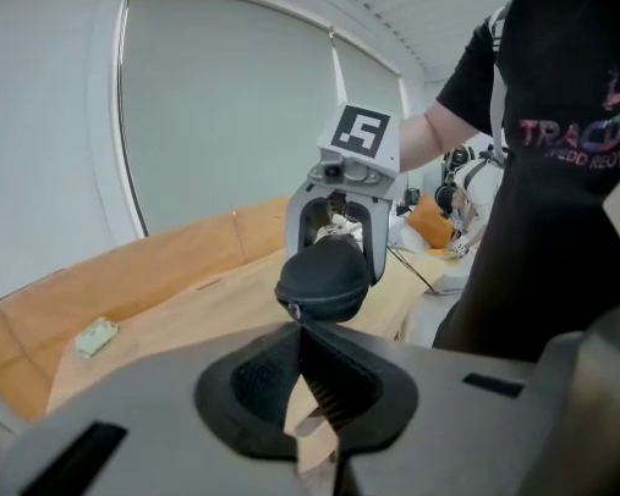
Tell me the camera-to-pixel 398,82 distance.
~232.2 cm.
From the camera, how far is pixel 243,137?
~94.4 cm.
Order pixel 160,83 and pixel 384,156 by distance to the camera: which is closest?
Pixel 384,156.
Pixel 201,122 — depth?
~75.6 cm.
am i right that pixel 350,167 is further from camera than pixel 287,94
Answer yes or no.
No.
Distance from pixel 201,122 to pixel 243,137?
~26.4 cm.
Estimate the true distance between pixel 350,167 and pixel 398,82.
~379.0 cm.
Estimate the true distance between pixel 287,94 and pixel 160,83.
~85.9 cm.
